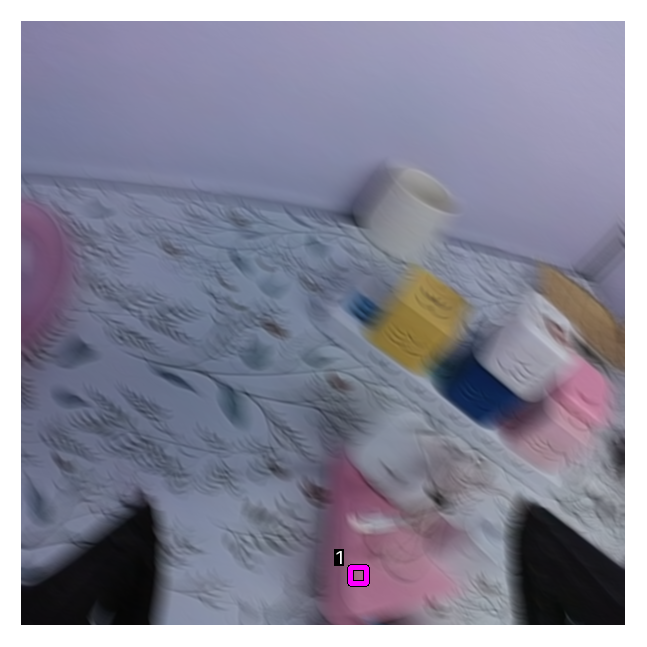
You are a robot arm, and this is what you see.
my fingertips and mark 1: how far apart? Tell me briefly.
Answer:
0.169 meters in a straight line.
